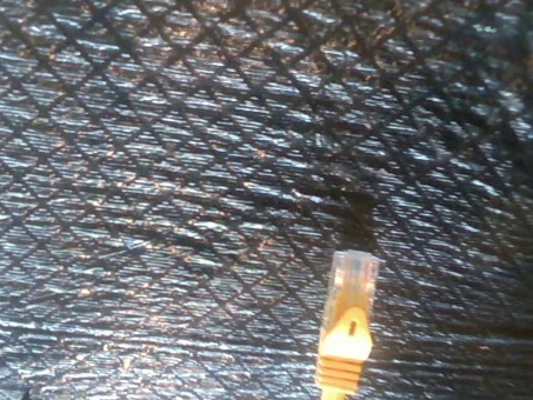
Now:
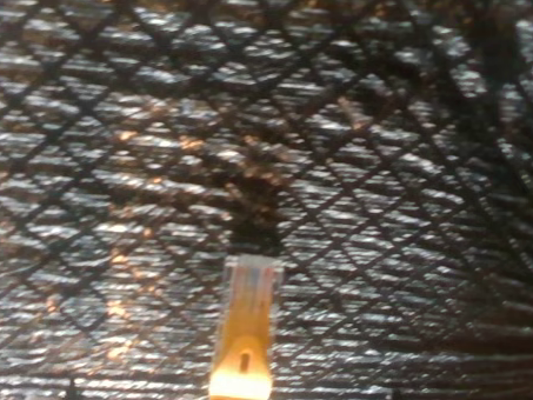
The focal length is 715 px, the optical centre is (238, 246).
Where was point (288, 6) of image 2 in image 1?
[399, 73]
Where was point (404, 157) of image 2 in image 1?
[473, 182]
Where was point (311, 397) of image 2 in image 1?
[388, 367]
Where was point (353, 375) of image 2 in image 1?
[422, 351]
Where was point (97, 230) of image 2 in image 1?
[241, 226]
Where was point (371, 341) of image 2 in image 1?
[438, 324]
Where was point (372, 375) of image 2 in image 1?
[437, 352]
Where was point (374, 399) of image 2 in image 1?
[437, 372]
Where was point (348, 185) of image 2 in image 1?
[430, 201]
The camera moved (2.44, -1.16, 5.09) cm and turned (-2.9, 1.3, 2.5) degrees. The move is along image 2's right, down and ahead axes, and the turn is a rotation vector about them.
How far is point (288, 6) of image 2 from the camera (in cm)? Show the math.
In image 1: (399, 73)
Lens distortion: small
Corrected for the turn = (399, 73) rotated by (2.9, -1.3, -2.5) degrees = (376, 29)
Shift in x = 376 - 288 = 88 px
Pixels from centre = 376 - 238 = 138 px
Depth = (focal length * move right - pixels from centre * move ahead) / shift = (715 * 2.44 - 138 * 5.09) / 88 = (1744.6 - 702.42) / 88 = 1042.18 / 88 = 11.8 cm
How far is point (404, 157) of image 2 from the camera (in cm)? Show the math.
In image 1: (473, 182)
Lens distortion: small
Corrected for the turn = (473, 182) rotated by (2.9, -1.3, -2.5) degrees = (453, 136)
Shift in x = 453 - 404 = 49 px
Pixels from centre = 453 - 238 = 215 px
Depth = (focal length * move right - pixels from centre * move ahead) / shift = (715 * 2.44 - 215 * 5.09) / 49 = (1744.6 - 1094.35) / 49 = 650.25 / 49 = 13.3 cm
